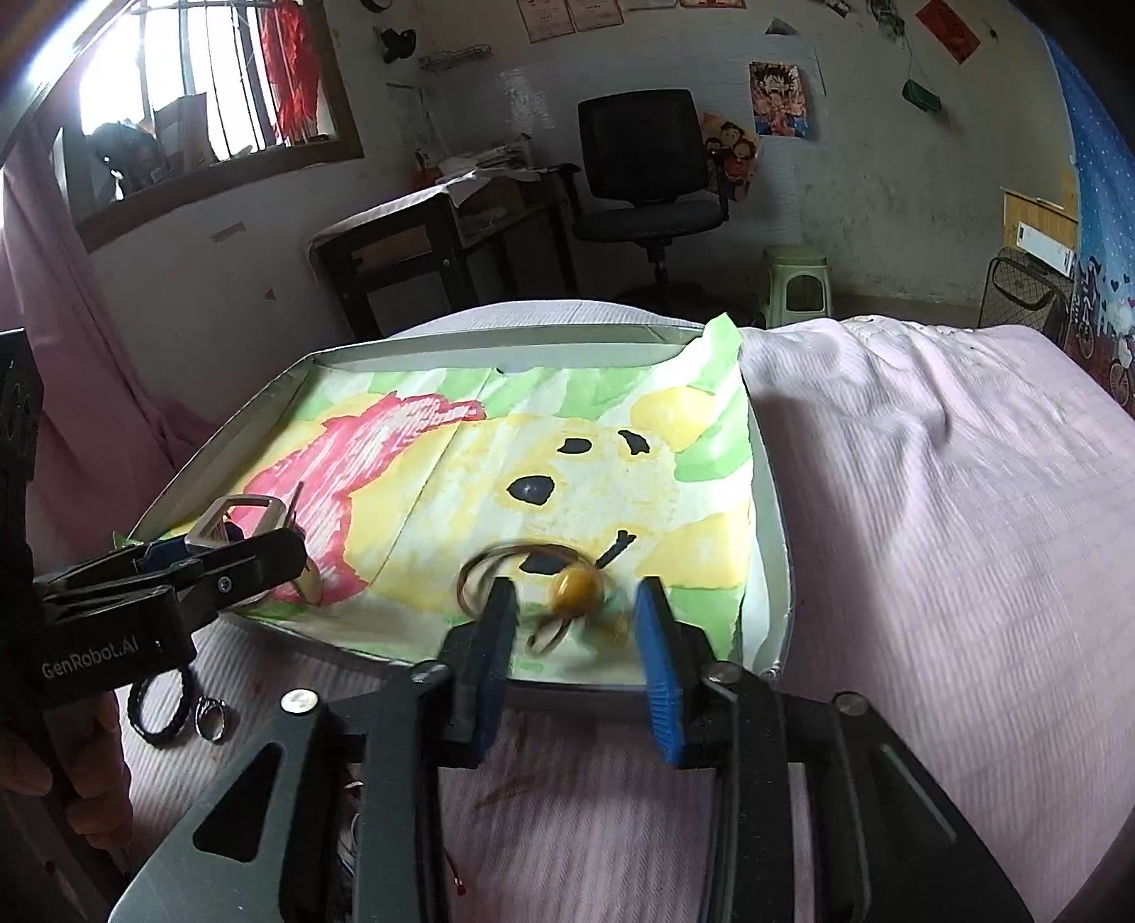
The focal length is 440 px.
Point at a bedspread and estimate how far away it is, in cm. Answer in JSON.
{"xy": [888, 437], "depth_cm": 22.6}
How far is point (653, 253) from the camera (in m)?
1.35
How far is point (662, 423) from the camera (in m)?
0.25
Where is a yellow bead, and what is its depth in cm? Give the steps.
Location: (577, 588)
Edge pixels: (550, 589), (602, 592)
Size in the image = sqrt((602 - 550)**2 + (592 - 589)**2) = 52 px
Actual size ~ 1.7 cm
Depth = focal length * actual size / size in the image = 440 * 1.7 / 52 = 14.4 cm
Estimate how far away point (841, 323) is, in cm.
38.1
